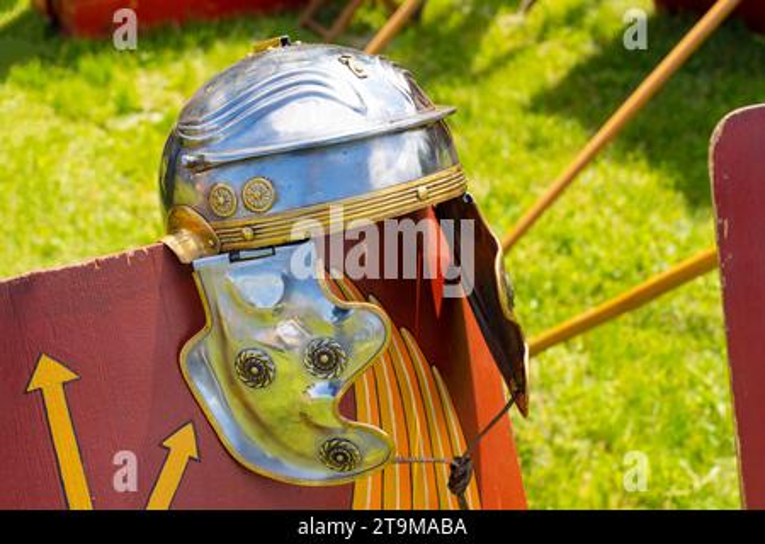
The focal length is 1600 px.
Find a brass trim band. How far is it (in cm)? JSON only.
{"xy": [347, 213], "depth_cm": 109.4}
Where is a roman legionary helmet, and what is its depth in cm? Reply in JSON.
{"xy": [262, 232], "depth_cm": 109.1}
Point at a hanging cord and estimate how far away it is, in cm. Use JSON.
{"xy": [463, 461], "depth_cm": 125.6}
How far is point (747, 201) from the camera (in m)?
1.039
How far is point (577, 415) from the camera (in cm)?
187.1
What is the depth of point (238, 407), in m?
1.125
